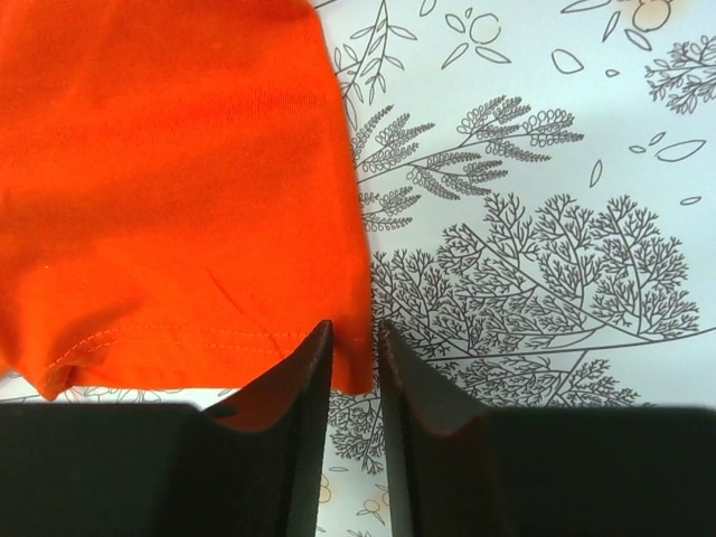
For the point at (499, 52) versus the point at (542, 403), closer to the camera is the point at (499, 52).
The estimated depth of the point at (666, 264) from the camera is twelve centimetres.
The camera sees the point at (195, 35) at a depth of thirteen centimetres.
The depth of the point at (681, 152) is twelve centimetres.
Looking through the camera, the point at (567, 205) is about thirteen centimetres away.
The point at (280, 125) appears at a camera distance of fourteen centimetres.
